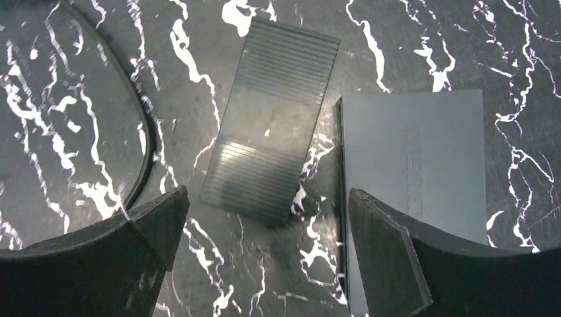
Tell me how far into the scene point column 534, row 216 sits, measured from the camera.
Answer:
22.5 cm
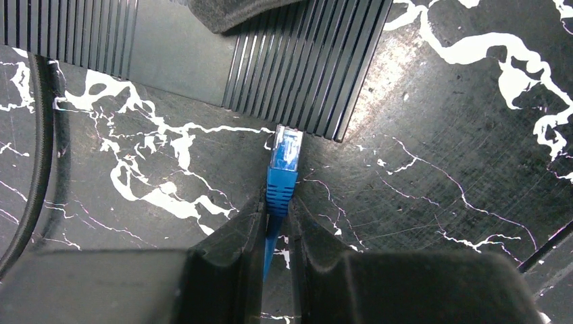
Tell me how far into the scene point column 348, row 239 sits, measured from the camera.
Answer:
16.2 cm
